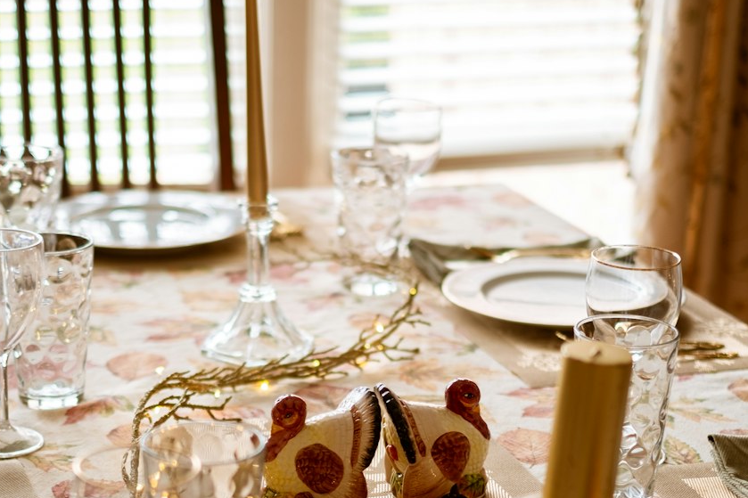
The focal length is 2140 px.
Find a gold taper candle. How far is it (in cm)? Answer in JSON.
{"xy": [255, 100], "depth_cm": 195.2}
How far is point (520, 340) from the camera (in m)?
2.17
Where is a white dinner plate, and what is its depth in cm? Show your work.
Location: (152, 219)
Edge pixels: (58, 219), (242, 219)
Span in pixels = 242 - 58 = 184 px
True span ~ 22.0 cm
Distance = focal length * true span / span in pixels = 2140 * 22.0 / 184 = 255.9 cm
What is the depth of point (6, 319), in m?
1.83
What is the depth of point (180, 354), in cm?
209.8
